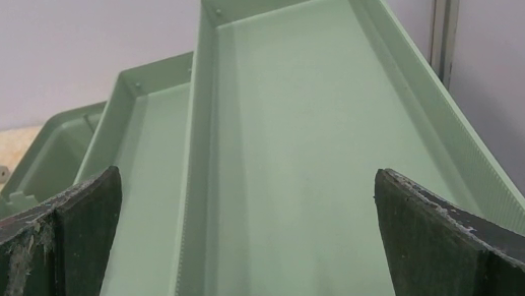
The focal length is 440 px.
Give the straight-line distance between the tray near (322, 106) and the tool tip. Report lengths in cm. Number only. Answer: 20.4
